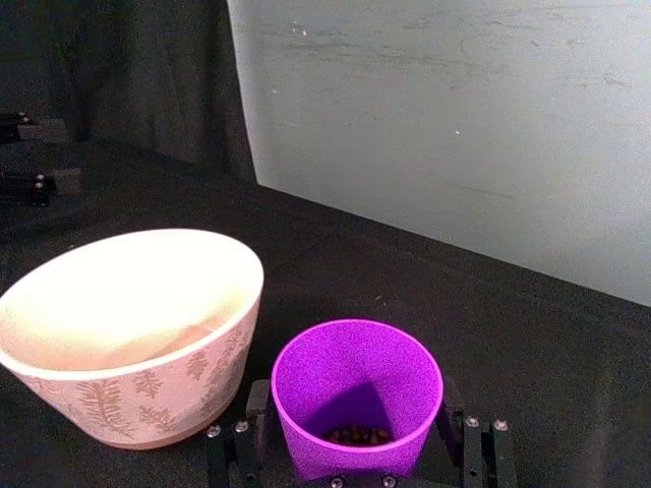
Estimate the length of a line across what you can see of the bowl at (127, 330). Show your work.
Real size: about 12.8 cm
Opposite edges: (131, 233), (131, 448)
Size in pixels = 448 - 233 = 215 px
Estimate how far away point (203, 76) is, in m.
0.813
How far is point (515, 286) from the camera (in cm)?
34.2
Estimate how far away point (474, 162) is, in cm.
65.3
